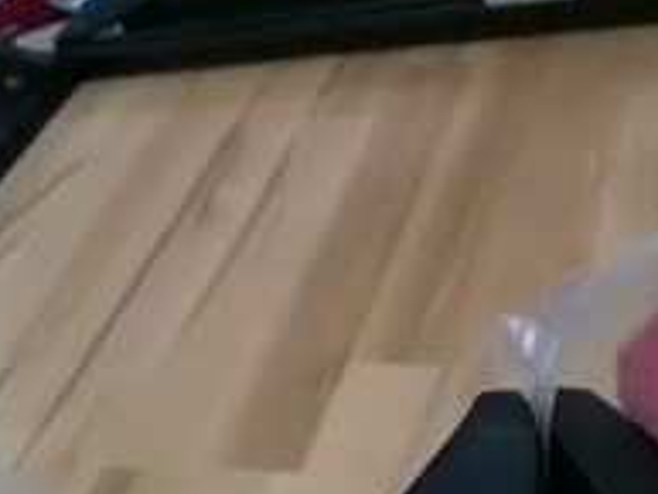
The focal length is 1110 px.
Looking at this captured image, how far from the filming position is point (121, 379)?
47.6cm

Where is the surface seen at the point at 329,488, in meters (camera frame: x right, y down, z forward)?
(0.001, 0.086, 0.393)

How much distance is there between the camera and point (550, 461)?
0.089 meters

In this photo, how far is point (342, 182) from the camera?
0.529m

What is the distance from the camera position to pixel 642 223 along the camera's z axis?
1.432 ft

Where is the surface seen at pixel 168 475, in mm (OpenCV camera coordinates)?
(-60, 87, 424)

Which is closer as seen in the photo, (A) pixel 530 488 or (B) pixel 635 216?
(A) pixel 530 488

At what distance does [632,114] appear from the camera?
0.490 metres

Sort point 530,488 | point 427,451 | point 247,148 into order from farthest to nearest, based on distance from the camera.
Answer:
point 247,148, point 427,451, point 530,488

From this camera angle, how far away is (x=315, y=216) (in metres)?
0.517

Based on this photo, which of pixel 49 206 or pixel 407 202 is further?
pixel 49 206

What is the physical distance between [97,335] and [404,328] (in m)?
0.149

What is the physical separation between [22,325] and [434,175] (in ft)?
0.678

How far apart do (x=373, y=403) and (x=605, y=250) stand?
0.111m

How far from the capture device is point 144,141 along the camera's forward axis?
62.5cm

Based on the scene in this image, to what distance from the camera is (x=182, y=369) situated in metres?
0.468

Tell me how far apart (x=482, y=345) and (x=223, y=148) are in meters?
0.225
